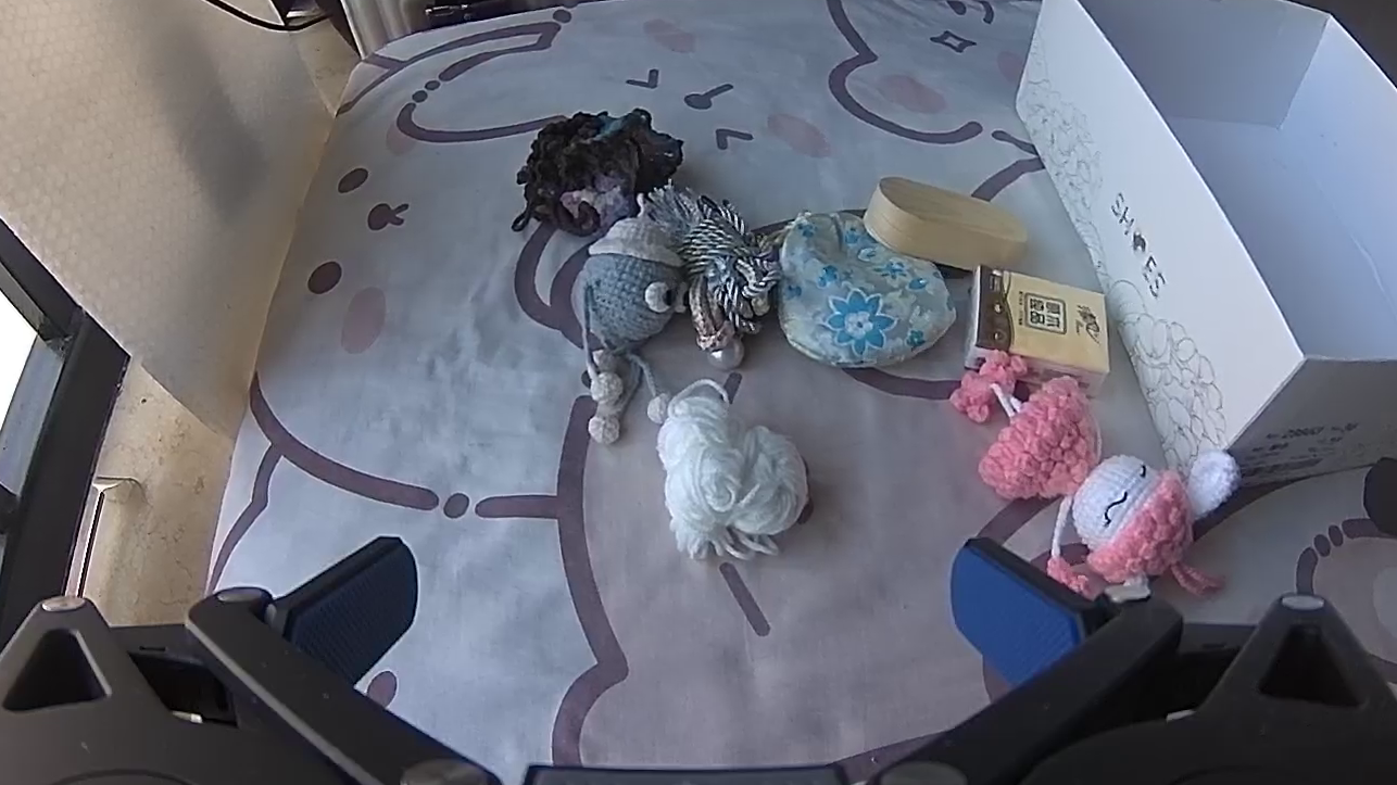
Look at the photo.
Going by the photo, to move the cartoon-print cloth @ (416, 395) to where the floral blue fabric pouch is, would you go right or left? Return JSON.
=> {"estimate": "right"}
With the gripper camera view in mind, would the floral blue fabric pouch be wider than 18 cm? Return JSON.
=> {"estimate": false}
